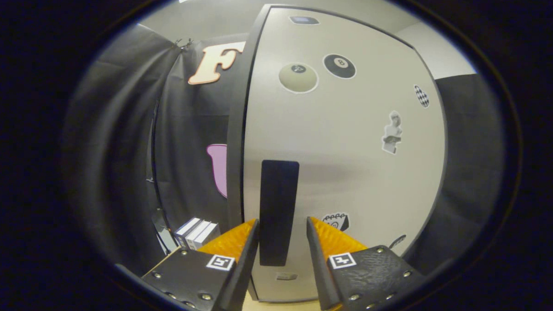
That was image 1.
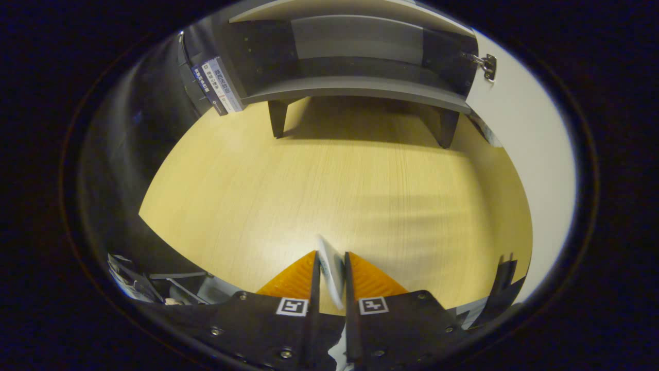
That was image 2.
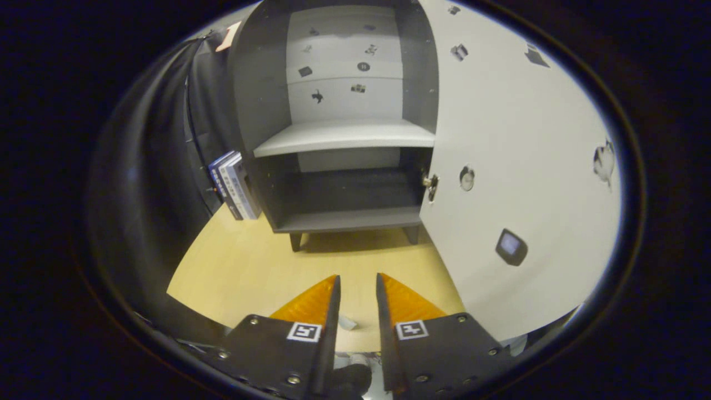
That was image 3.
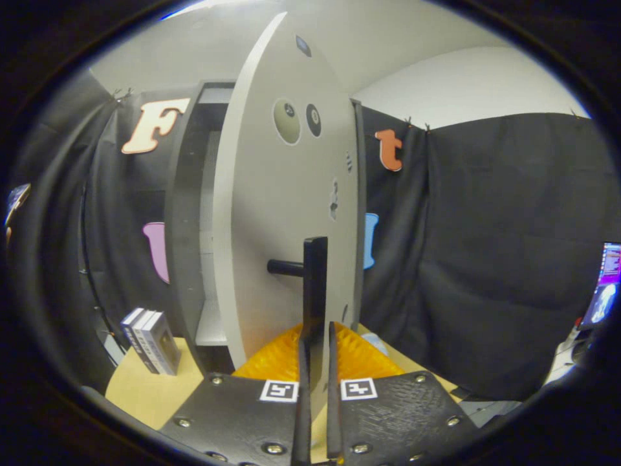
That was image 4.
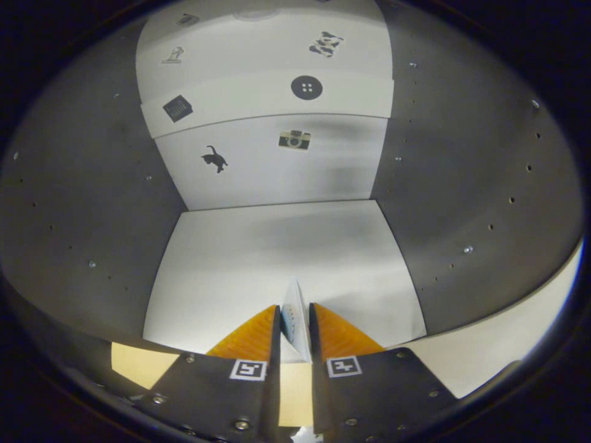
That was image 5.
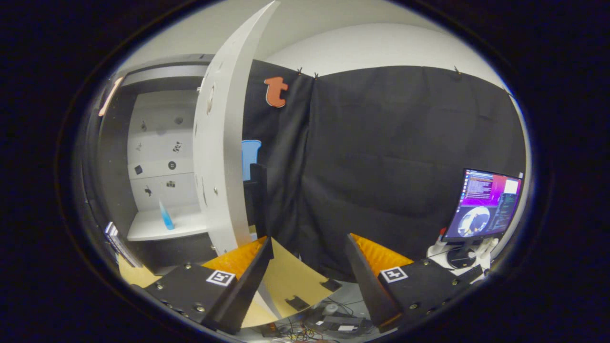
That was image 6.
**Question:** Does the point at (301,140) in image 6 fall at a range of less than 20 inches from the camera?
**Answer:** no

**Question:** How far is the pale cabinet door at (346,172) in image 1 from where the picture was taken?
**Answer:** The camera depth at the pale cabinet door at (346,172) in image 1 is 5.4 inches.

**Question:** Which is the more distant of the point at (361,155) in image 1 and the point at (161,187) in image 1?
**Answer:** When the point at (361,155) in image 1 and the point at (161,187) in image 1 are compared by camera distance, the farther is the point at (161,187) in image 1.

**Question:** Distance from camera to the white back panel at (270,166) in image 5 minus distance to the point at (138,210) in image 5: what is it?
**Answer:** Taking the point at (138,210) in image 5 as the reference, the white back panel at (270,166) in image 5 is farther away by 3.5 inches.

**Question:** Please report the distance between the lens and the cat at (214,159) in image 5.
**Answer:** The distance from the camera to the cat at (214,159) in image 5 comes out to 10.7 inches.

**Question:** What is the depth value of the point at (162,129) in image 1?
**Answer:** The distance from the camera to the point at (162,129) in image 1 is 16.3 inches.

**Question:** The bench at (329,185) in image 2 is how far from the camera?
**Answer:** Seen from the camera, the bench at (329,185) in image 2 lies at a depth of 9.2 inches.

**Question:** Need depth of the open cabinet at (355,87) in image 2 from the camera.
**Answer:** The distance from the camera to the open cabinet at (355,87) in image 2 is 6.5 inches.

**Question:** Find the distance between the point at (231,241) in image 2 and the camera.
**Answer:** The range from the camera to the point at (231,241) in image 2 is 8.2 inches.

